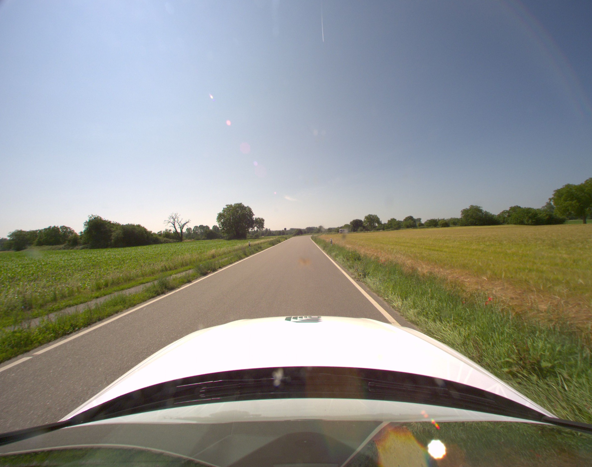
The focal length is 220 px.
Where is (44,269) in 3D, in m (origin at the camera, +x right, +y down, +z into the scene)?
(-22.80, 3.28, 19.79)

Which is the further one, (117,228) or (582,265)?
(117,228)

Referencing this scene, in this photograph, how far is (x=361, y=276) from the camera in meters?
7.27

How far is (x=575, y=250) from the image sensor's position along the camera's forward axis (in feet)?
36.2

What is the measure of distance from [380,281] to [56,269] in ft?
89.9

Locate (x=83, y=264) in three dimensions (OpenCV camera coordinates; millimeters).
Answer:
(-20745, 3055, 21190)

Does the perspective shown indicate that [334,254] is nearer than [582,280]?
No

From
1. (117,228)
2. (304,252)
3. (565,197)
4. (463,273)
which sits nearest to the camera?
(463,273)

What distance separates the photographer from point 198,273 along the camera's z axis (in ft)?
29.2

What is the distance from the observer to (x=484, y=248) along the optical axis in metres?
14.0

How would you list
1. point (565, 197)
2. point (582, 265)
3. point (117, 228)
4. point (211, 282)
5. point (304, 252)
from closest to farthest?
1. point (211, 282)
2. point (582, 265)
3. point (304, 252)
4. point (117, 228)
5. point (565, 197)

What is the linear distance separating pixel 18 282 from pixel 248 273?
57.5 ft

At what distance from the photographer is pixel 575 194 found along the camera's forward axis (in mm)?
74225

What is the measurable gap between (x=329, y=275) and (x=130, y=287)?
8956mm

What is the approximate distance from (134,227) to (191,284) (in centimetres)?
7682

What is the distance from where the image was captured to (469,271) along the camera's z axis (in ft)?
22.6

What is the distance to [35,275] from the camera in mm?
16291

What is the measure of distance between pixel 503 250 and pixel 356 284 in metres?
11.9

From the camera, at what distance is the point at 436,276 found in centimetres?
602

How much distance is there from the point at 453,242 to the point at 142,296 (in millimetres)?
22486

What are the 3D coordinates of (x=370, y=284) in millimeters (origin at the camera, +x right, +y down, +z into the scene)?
(1952, 1438, 6132)

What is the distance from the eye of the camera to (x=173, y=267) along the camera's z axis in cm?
1497

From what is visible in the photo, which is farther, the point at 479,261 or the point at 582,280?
the point at 479,261
